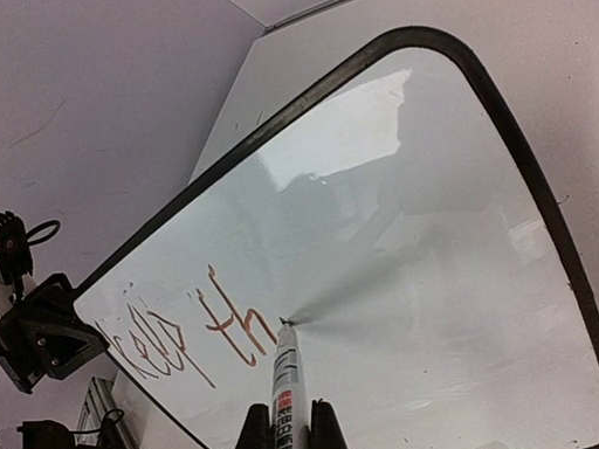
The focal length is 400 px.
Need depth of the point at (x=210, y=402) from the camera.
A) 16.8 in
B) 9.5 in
B
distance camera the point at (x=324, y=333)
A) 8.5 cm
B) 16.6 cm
B
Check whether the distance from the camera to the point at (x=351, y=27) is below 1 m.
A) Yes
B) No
A
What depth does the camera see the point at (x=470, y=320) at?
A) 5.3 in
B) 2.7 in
A
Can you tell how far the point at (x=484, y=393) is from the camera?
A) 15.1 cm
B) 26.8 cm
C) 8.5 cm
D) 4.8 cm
A
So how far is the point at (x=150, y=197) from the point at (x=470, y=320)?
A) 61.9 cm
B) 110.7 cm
A
